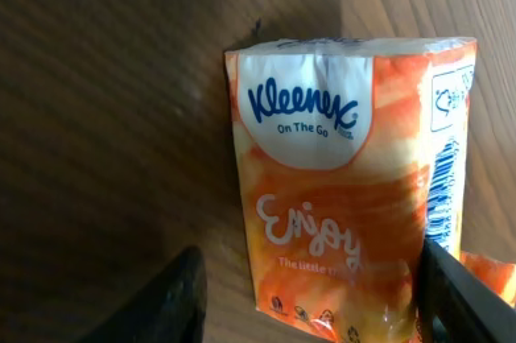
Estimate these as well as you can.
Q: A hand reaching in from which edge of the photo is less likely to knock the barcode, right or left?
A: Left
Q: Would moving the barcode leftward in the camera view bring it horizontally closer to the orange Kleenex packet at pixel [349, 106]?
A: Yes
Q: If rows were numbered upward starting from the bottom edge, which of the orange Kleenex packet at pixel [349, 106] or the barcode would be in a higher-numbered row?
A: The orange Kleenex packet
